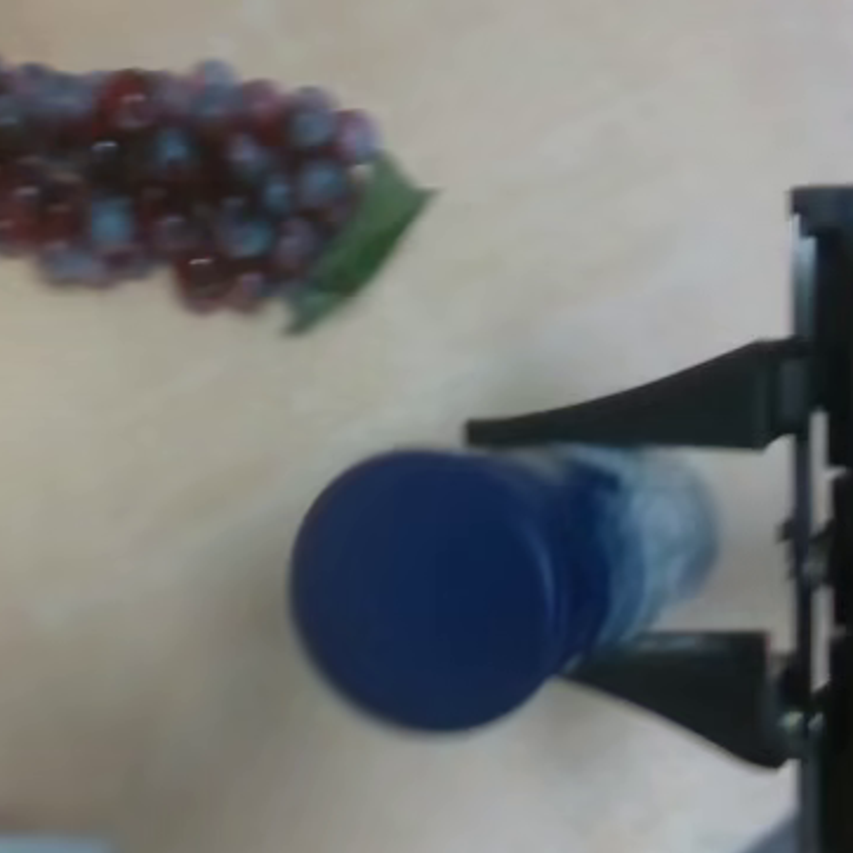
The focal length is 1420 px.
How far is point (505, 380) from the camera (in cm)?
56.5
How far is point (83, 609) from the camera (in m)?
0.455
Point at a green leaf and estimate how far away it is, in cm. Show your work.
Position in the image: (361, 250)
Edge pixels: (300, 334), (405, 177)
Size in pixels = √((405 - 300)² + (334 - 177)²) = 189 px
Actual size ≈ 6.6 cm
Distance = focal length × actual size / size in pixels = 1420 × 6.6 / 189 = 49.6 cm
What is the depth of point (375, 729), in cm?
50.5
